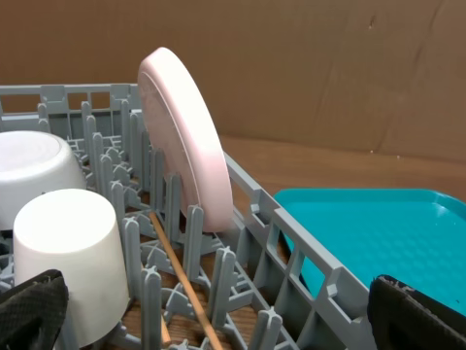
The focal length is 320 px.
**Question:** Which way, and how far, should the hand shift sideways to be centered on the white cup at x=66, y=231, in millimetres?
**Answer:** Left by 82 mm

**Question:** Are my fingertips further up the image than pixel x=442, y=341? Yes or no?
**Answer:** Yes

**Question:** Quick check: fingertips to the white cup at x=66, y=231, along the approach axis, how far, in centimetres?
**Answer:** 6.8 cm

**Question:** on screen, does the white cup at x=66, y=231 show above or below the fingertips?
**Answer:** Above

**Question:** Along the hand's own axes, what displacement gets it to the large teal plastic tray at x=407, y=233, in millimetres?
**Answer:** Right by 238 mm / down by 168 mm / forward by 254 mm

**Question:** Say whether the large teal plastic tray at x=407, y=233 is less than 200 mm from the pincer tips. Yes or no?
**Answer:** No

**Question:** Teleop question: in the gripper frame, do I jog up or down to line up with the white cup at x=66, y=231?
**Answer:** Down

